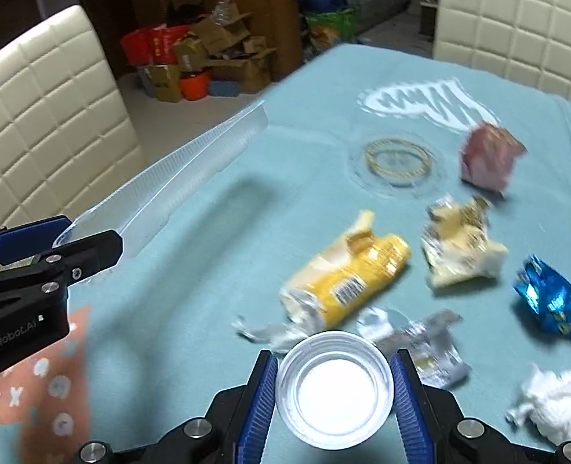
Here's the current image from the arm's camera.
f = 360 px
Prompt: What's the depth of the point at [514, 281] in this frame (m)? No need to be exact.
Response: ~0.21 meters

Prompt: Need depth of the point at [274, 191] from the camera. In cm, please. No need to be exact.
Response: ~30 centimeters

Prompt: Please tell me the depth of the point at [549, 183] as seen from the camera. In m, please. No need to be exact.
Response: ~0.27 meters

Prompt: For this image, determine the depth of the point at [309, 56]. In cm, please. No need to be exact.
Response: ~242 centimeters

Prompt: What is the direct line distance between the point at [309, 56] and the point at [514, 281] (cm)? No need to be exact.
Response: ~259 centimeters

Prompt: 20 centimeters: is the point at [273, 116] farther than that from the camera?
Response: yes

